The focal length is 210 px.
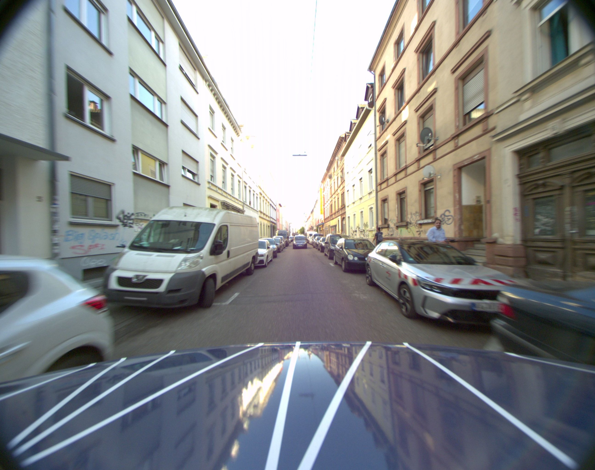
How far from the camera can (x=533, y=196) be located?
559cm

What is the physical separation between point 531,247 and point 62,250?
1213cm

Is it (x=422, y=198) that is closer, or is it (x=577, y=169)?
(x=577, y=169)

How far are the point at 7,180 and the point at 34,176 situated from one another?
44cm

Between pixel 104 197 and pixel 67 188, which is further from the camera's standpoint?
pixel 104 197

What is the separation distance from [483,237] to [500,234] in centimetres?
181

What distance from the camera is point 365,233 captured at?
19298 millimetres

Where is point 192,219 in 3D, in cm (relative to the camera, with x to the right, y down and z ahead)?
(-276, -46, 543)

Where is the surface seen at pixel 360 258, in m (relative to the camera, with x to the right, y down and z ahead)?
(2.45, 0.86, 8.29)

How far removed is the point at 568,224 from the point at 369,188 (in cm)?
1377

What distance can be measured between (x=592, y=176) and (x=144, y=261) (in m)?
9.73

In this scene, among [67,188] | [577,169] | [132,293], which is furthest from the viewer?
[67,188]

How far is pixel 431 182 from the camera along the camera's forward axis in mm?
9637

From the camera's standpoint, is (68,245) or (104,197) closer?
(68,245)

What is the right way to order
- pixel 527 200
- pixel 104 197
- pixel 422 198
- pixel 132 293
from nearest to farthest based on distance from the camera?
pixel 132 293
pixel 527 200
pixel 104 197
pixel 422 198

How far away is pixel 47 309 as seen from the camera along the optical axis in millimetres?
1750

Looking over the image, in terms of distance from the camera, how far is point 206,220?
17.7 ft

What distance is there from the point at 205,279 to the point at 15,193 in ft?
13.6

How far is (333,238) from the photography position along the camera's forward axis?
14.6 meters

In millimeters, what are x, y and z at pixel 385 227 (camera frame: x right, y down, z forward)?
(6067, -701, 14654)

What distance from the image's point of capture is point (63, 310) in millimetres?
1864

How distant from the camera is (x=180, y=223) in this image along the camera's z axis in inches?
224

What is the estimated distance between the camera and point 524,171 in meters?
5.82
